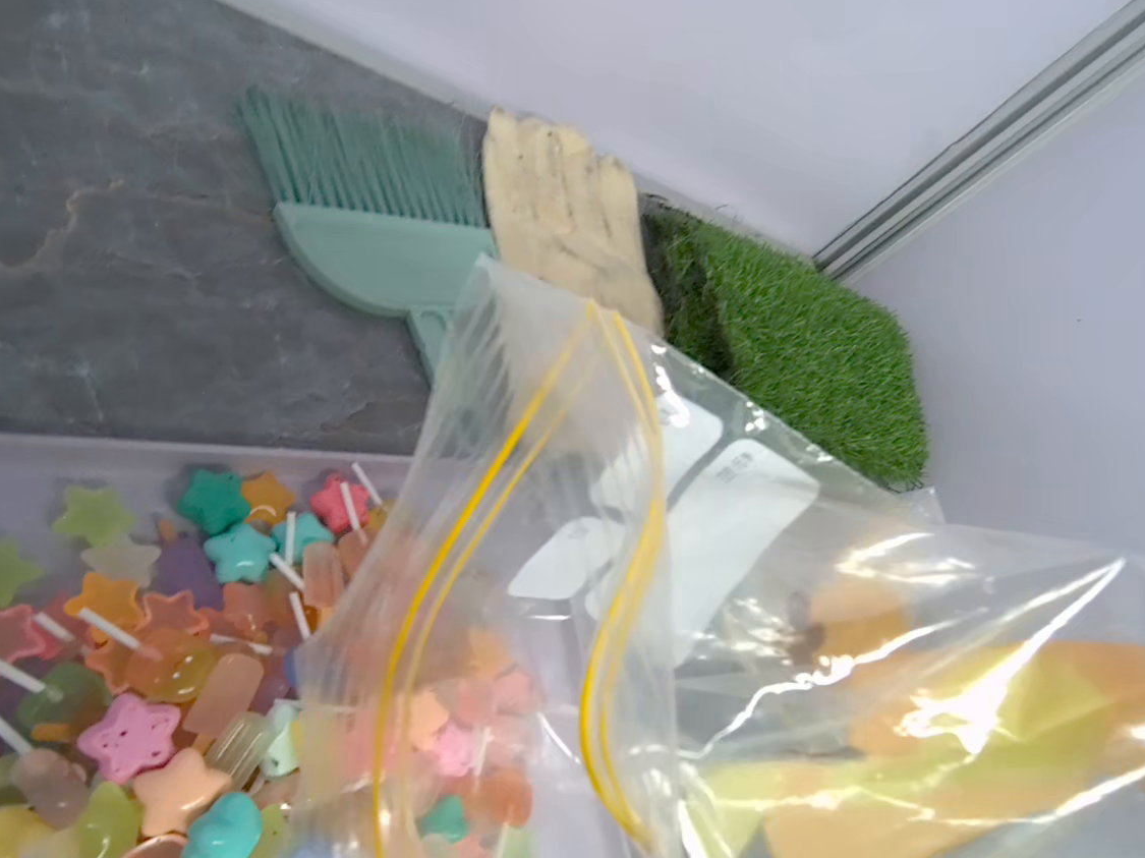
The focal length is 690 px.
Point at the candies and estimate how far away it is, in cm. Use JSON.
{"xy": [127, 733], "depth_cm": 21.7}
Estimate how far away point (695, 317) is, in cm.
47.7
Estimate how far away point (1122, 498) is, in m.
0.584
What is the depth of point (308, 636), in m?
0.260
